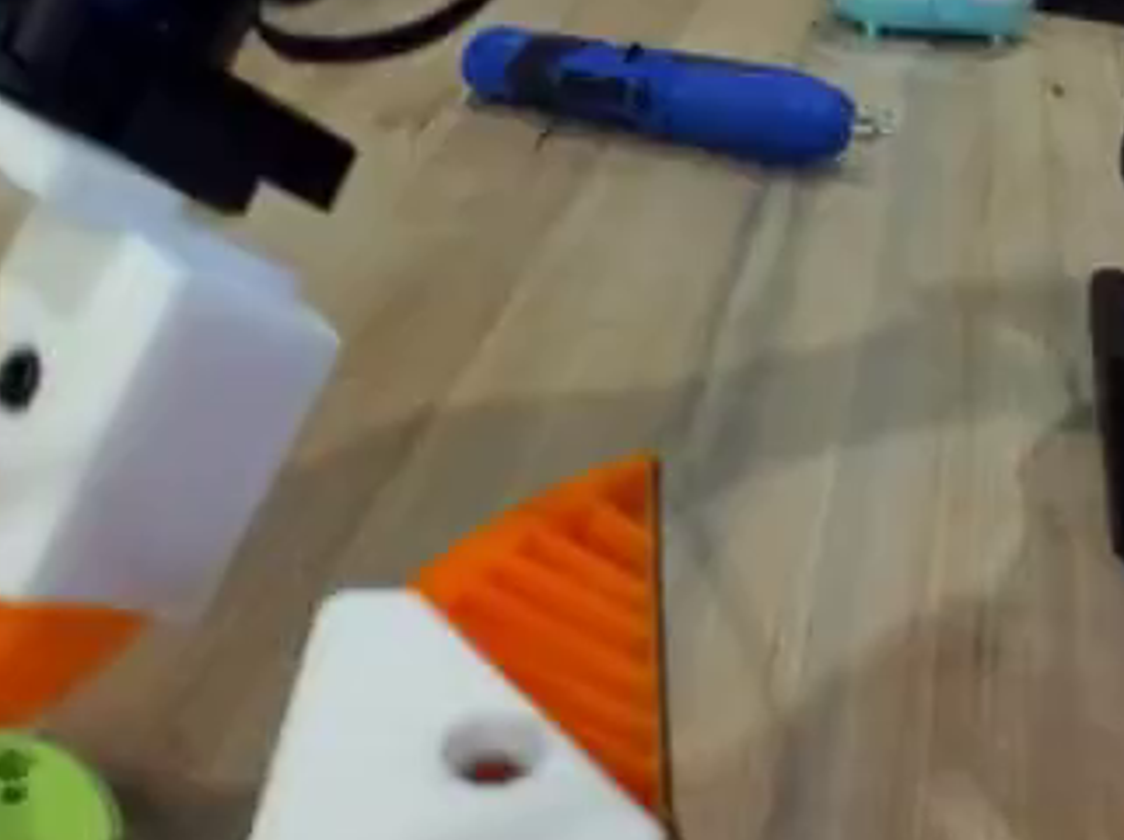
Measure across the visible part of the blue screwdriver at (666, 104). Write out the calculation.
Physical size ≈ 4.2 cm
Endpoints: (662, 137), (674, 54)
Apparent size = √((674 - 662)² + (137 - 54)²) = 84 px
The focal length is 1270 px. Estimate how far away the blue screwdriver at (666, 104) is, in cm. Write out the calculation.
Depth = focal length × physical size / apparent size = 1270 × 4.2 / 84 = 63.5 cm
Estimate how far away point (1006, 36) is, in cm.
84.4
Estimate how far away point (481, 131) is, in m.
0.655
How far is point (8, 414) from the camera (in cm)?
18.1
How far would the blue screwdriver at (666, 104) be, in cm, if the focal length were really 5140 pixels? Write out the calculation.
Depth = focal length × physical size / apparent size = 5140 × 4.2 / 84 = 257.0 cm
